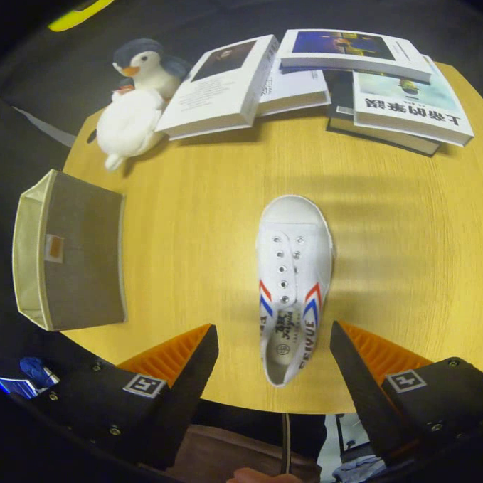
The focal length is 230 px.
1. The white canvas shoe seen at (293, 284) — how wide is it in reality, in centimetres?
7.3 cm
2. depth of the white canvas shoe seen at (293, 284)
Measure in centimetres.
23.2 cm
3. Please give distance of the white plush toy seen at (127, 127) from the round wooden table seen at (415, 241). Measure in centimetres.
47.9 cm
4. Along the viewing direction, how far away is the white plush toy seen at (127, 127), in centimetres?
29.6 cm
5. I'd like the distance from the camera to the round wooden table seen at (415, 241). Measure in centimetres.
25.6 cm
